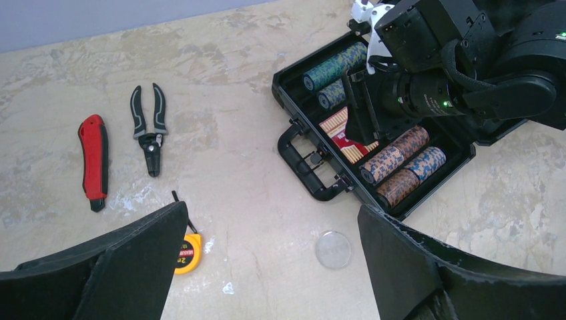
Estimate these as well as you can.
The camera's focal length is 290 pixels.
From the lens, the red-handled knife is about 46.5 cm away.
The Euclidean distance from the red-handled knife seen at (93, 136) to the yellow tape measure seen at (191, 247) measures 24.6 cm.
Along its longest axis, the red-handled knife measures 15.7 cm.
